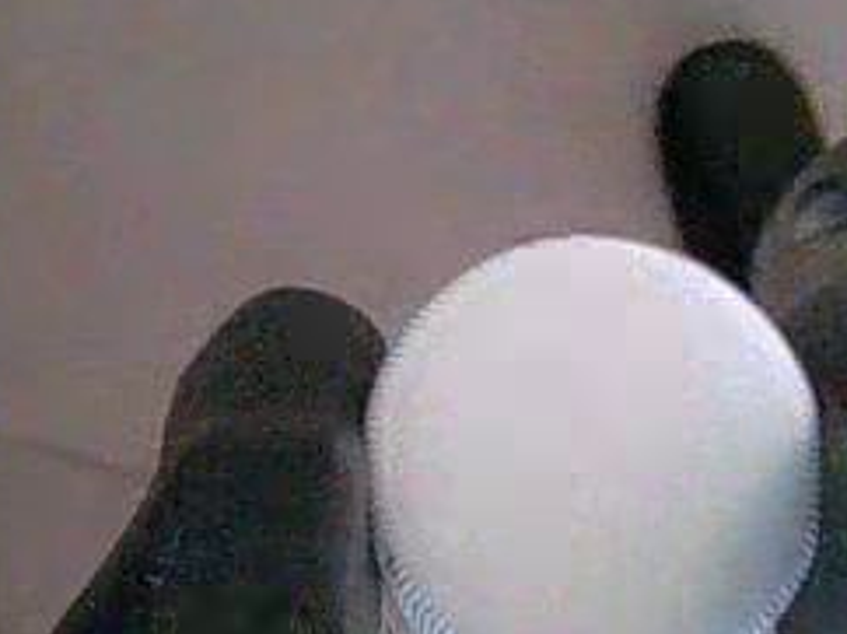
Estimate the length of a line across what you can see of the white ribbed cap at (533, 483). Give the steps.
Physical size ≈ 2.5 cm
Endpoints: (372, 483), (817, 483)
Apparent size = 817 − 372 = 445 px
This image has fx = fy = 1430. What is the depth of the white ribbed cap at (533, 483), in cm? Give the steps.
Depth = focal length × physical size / apparent size = 1430 × 2.5 / 445 = 8.0 cm
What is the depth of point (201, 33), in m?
0.629
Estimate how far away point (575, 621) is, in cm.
8.0
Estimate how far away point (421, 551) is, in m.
0.081
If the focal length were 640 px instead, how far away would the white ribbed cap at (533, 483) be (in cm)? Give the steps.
Depth = focal length × physical size / apparent size = 640 × 2.5 / 445 = 3.6 cm
